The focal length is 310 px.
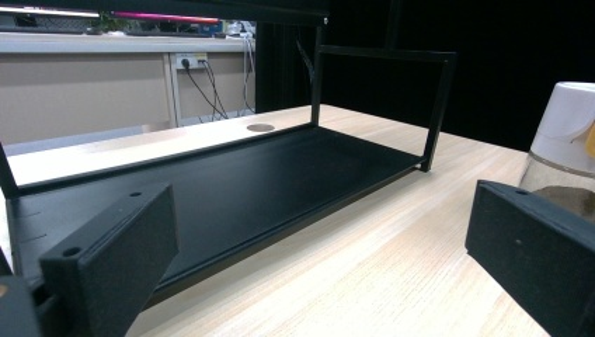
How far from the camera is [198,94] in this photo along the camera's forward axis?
1.871 metres

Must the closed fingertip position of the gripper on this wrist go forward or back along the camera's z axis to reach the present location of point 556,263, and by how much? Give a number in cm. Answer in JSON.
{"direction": "back", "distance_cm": 5.0}

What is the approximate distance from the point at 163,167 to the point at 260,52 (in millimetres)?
1549

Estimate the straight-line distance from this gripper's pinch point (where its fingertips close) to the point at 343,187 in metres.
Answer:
0.268

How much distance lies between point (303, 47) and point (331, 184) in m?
1.568

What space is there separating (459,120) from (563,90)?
100.6 centimetres

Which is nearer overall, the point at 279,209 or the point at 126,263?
the point at 126,263

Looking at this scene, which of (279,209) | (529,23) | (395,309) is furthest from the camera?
(529,23)

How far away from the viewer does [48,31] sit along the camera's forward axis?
149.6 centimetres

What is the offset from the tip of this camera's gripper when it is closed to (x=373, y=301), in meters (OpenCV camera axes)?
(0.048, 0.092, 0.114)

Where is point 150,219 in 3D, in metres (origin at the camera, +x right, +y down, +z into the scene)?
(-0.037, 0.013, 0.077)

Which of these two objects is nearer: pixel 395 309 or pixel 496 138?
pixel 395 309

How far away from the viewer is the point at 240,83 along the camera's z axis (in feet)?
6.728

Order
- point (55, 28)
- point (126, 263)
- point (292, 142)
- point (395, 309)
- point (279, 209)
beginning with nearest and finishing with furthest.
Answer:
point (126, 263), point (395, 309), point (279, 209), point (292, 142), point (55, 28)

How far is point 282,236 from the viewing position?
291mm

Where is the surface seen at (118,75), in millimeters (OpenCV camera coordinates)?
(-897, -471, 1520)

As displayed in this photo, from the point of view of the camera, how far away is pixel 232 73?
1978mm

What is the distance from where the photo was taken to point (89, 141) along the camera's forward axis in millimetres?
1530

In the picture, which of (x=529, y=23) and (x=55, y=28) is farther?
(x=55, y=28)

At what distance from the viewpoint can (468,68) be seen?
1.082 m

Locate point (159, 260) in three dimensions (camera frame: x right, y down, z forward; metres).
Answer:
(-0.037, 0.024, 0.081)

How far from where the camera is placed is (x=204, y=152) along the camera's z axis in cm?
45.2

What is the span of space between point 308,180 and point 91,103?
152.8 centimetres

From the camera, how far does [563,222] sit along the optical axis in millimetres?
66

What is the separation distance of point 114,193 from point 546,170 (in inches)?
16.25

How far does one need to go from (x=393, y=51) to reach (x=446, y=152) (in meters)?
0.243

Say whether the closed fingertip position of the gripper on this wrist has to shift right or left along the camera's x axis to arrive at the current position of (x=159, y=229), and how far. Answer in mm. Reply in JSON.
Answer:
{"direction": "left", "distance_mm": 46}
